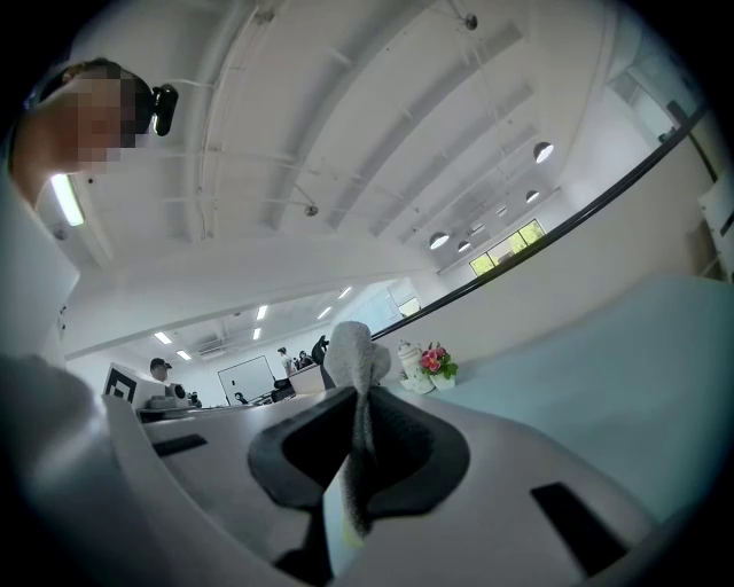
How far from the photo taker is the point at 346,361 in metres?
0.110

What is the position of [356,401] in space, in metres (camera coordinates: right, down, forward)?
(-0.007, 0.062, 0.094)

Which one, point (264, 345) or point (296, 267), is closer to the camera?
point (296, 267)

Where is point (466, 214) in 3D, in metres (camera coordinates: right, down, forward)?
(3.134, -2.675, 4.721)

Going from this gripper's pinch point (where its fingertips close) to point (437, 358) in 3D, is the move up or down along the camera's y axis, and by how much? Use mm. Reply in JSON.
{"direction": "down", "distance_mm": 115}

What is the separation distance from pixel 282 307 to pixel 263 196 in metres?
3.227

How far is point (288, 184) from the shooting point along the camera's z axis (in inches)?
86.34

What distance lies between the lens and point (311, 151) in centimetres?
183.5

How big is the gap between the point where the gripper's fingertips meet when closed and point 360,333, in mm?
31

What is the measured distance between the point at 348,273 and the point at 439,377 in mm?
3248

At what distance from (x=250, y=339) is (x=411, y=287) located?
5250 mm

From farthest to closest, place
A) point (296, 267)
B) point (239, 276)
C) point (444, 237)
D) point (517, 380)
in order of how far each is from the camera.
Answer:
point (444, 237) → point (296, 267) → point (239, 276) → point (517, 380)

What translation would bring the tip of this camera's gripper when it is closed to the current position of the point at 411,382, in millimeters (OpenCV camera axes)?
(155, 233, 438)

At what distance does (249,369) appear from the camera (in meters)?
3.349

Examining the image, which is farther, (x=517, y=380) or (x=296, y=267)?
(x=296, y=267)

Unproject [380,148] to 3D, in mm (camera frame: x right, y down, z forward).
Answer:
(222, -2689, 2490)

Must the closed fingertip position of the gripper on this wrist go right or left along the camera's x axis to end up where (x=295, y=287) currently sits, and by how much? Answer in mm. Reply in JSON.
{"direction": "left", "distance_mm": 1177}

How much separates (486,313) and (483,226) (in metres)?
5.769

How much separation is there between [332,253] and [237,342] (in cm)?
408.1

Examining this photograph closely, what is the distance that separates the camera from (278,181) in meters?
2.135

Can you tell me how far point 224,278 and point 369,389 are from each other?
9.250ft

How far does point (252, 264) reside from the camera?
2.370m

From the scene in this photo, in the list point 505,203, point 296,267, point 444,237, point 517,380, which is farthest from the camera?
point 505,203

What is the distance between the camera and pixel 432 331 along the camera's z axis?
2.134ft

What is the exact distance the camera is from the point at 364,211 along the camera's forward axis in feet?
12.492

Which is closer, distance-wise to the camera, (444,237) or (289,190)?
(289,190)

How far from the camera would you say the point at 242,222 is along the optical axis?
2.374 metres
